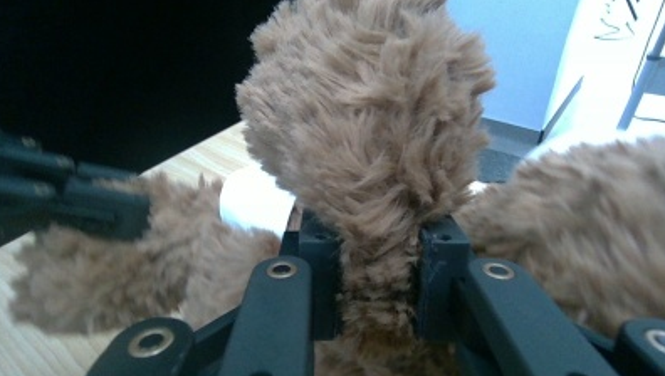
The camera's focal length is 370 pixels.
Question: Depth estimate for the spot at pixel (387, 84), please. Measure in inches. Just the number.
Answer: 3.2

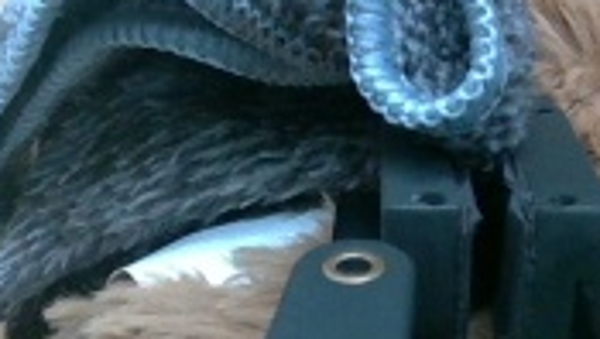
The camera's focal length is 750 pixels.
Question: Depth estimate for the spot at pixel (224, 159), please. Measure in inches. Just the number.
Answer: 4.1

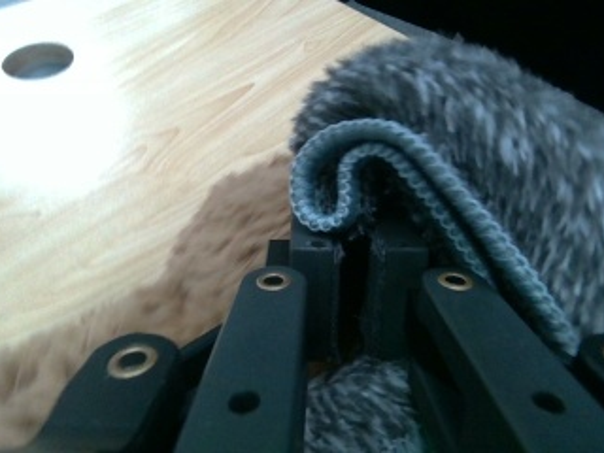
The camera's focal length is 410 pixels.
Question: Depth estimate for the spot at pixel (465, 312), please. Measure in inches. Just the number.
Answer: 2.6

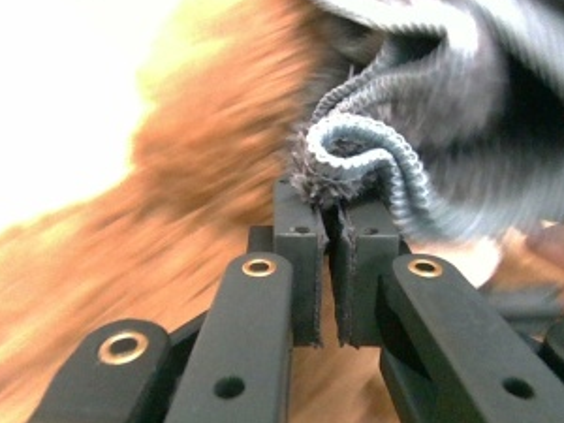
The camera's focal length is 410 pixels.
Question: Depth estimate for the spot at pixel (333, 252), please. Measure in inches. Just the number.
Answer: 3.9

